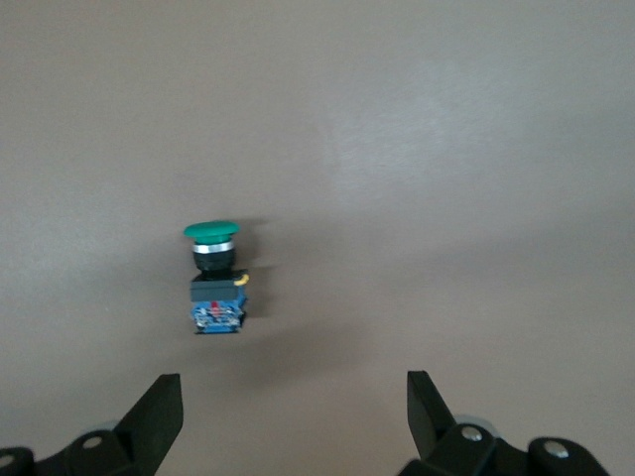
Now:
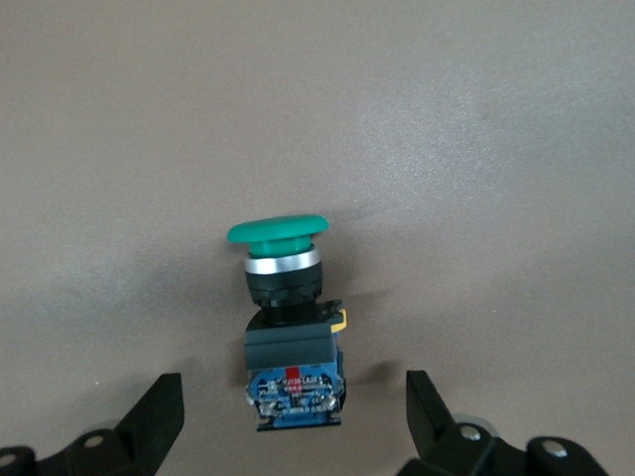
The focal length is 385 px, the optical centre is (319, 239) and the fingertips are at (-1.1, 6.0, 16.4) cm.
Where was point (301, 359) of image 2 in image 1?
[219, 297]
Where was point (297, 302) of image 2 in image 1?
[217, 268]
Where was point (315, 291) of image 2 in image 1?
[229, 263]
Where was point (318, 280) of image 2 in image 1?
[232, 257]
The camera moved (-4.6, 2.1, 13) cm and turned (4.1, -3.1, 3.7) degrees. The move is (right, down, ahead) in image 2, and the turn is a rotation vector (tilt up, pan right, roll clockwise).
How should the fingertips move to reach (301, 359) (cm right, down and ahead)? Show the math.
Same point in image 1: (219, 297)
Lens distortion: small
With the camera's turn undone = (219, 297) rotated by (-4.1, 3.1, -3.7) degrees = (245, 330)
Disparity in x = 245 - 301 = -56 px
Pixels from centre = 245 - 319 = -74 px
Depth = (focal length · move right - pixels from centre · move ahead) / disparity = (385 · (-4.6) - (-74) · 13) / (-56) = (-1771 - (-962)) / (-56) = -809 / (-56) = 14.4 cm
Right of the camera = (x - centre x) · depth / focal length = (301 - 319) · 14.4 / 385 = -0.7 cm
Down from the camera = (y - centre y) · depth / focal length = (359 - 239) · 14.4 / 385 = 4.5 cm
Offset = (right, down, depth) - fingertips = (-0.7, 4.5, 14.4) - (-1.1, 6.0, 16.4) = (0.4, -1.5, -2.0) cm
Would the fingertips close on that exact spot? maybe
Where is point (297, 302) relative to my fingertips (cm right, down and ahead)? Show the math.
Same point in image 1: (217, 268)
Lens distortion: small
With the camera's turn undone = (217, 268) rotated by (-4.1, 3.1, -3.7) degrees = (241, 301)
Disparity in x = 241 - 297 = -56 px
Pixels from centre = 241 - 319 = -78 px
Depth = (focal length · move right - pixels from centre · move ahead) / disparity = (385 · (-4.6) - (-78) · 13) / (-56) = (-1771 - (-1014)) / (-56) = -757 / (-56) = 13.5 cm
Right of the camera = (x - centre x) · depth / focal length = (297 - 319) · 13.5 / 385 = -0.8 cm
Down from the camera = (y - centre y) · depth / focal length = (302 - 239) · 13.5 / 385 = 2.2 cm
Offset = (right, down, depth) - fingertips = (-0.8, 2.2, 13.5) - (-1.1, 6.0, 16.4) = (0.3, -3.8, -2.9) cm
Would the fingertips close on that exact spot? no
